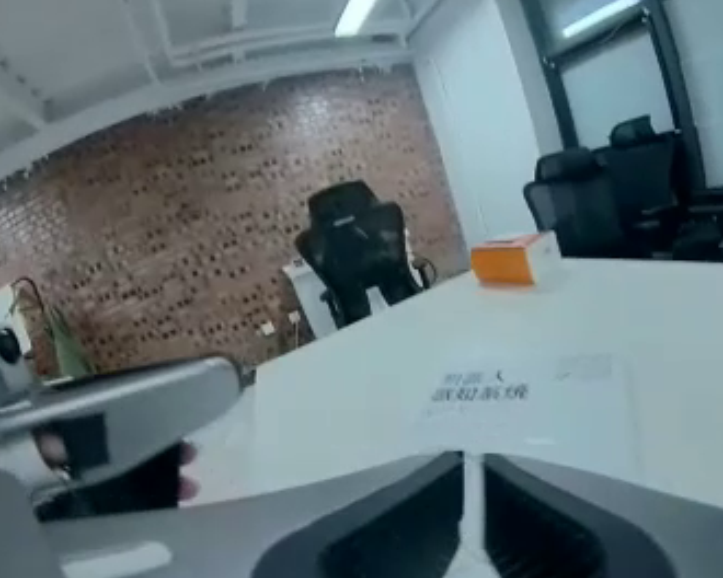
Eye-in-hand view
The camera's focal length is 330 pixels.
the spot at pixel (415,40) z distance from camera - 2.81 m.
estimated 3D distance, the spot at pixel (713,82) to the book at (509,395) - 2.18 m.
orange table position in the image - Not in the image.
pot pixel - Not found.
